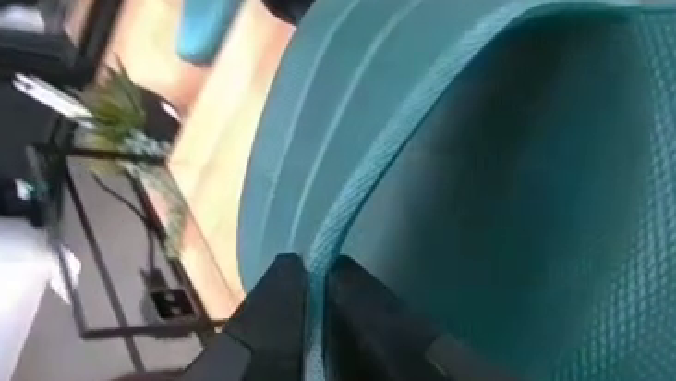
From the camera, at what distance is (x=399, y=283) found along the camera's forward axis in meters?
0.170

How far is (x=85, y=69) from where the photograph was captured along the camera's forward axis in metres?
0.836

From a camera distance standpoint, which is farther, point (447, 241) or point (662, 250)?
point (447, 241)

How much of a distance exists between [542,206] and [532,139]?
0.017m

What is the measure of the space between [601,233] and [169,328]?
1.587 ft

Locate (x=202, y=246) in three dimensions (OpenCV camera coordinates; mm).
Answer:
(-139, 57, 602)

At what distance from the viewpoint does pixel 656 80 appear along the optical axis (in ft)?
0.467

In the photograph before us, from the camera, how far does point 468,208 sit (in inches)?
6.69

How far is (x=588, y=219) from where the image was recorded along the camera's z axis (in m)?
0.156

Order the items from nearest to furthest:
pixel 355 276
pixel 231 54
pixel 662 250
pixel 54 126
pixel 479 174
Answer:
pixel 355 276
pixel 662 250
pixel 479 174
pixel 231 54
pixel 54 126

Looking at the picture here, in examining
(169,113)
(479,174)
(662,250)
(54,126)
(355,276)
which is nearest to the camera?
(355,276)

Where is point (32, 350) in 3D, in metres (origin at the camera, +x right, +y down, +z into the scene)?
(-1.847, 0.969, 3.438)

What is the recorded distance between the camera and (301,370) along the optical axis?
0.067m

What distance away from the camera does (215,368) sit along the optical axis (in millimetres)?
65

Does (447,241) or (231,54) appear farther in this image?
(231,54)

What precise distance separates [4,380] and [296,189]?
4.171m

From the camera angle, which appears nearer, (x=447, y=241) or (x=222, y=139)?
(x=447, y=241)

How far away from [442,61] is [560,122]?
0.227 ft

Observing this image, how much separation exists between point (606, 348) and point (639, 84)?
61 mm

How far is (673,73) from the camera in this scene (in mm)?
140

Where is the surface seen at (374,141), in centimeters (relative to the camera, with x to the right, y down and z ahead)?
(0.6, -0.8, 10.2)

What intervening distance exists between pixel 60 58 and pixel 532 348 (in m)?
0.842

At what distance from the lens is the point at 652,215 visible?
0.147 metres
